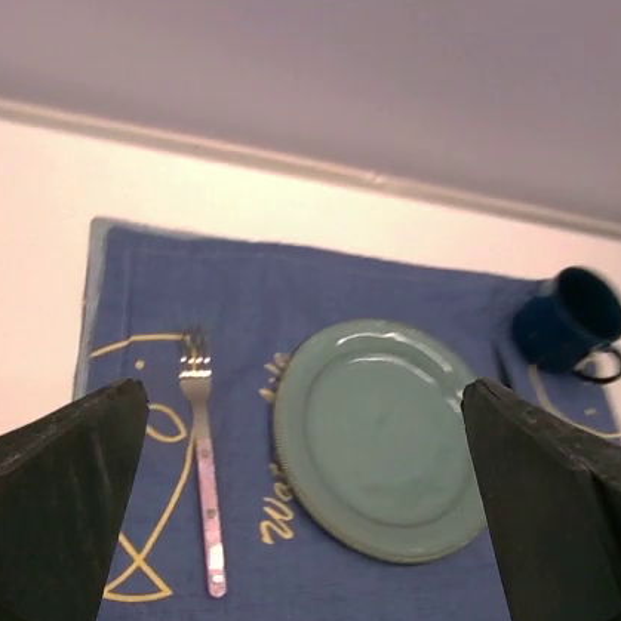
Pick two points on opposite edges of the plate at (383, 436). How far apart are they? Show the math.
Physical span ≈ 21.2 cm
Edge pixels: (367, 321), (385, 560)
Span in pixels = √((385 - 367)² + (560 - 321)²) = 240 px
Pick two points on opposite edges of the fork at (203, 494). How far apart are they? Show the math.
Physical span ≈ 20.3 cm
Edge pixels: (192, 334), (211, 594)
Span in pixels = √((211 - 192)² + (594 - 334)²) = 261 px
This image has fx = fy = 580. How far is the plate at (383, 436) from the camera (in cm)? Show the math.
Depth = focal length × physical span / span in pixels = 580 × 21.2 / 240 = 51.2 cm
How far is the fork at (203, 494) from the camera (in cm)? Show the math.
Depth = focal length × physical span / span in pixels = 580 × 20.3 / 261 = 45.1 cm
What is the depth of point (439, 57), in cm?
56.5
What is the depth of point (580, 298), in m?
0.609
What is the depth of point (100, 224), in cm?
52.4
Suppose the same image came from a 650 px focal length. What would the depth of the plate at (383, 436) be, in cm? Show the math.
Depth = focal length × physical span / span in pixels = 650 × 21.2 / 240 = 57.4 cm
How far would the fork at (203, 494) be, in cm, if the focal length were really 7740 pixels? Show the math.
Depth = focal length × physical span / span in pixels = 7740 × 20.3 / 261 = 602.0 cm
